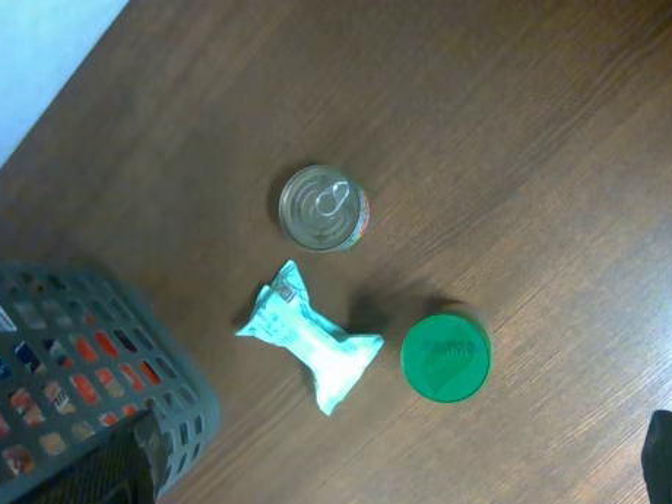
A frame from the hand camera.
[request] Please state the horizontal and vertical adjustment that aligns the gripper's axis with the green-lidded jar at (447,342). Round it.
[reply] 3 cm right, 13 cm down
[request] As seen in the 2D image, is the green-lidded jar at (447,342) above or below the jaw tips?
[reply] above
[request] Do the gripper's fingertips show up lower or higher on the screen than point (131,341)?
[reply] lower
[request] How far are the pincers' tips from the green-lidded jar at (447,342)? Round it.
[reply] 25 cm
